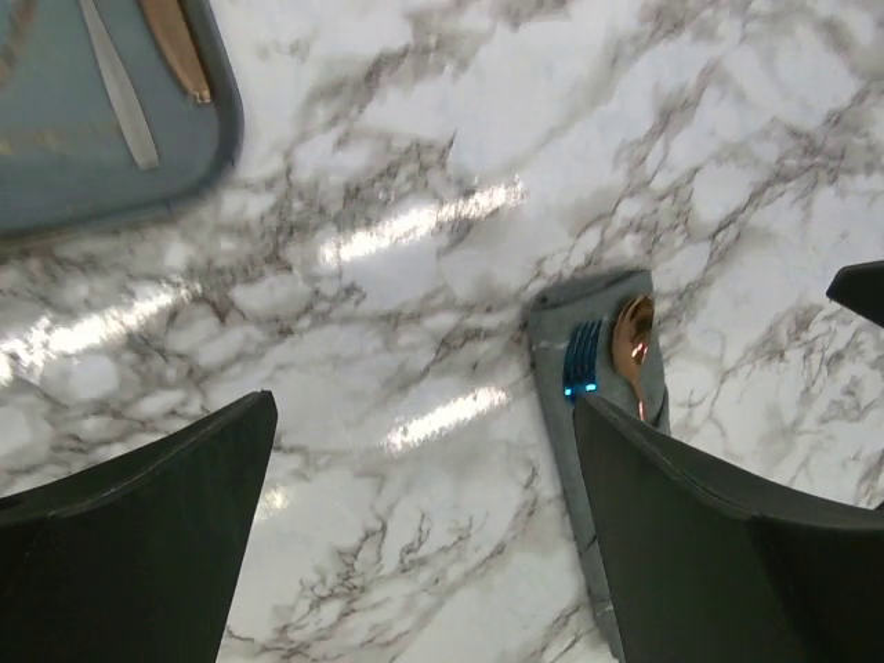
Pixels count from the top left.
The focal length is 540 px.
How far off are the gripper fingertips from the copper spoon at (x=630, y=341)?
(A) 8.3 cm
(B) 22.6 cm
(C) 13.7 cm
B
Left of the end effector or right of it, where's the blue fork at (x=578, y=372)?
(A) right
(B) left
A
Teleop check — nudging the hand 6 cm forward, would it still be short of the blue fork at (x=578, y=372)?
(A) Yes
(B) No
A
